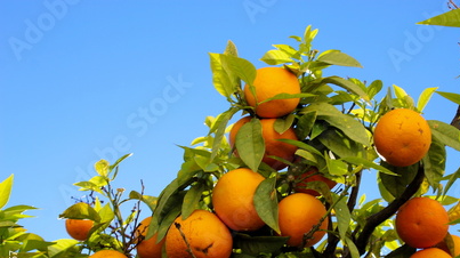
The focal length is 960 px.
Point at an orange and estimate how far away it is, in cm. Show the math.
Pixel: (271, 142)
Edge pixels: (235, 122), (293, 155)
Apparent size = √((293 − 235)² + (155 − 122)²) = 67 px
Actual size ≈ 7.9 cm
Depth = focal length × actual size / apparent size = 960 × 7.9 / 67 = 113.2 cm
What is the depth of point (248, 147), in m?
1.102
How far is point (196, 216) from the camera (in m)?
1.109
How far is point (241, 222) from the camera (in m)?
1.106
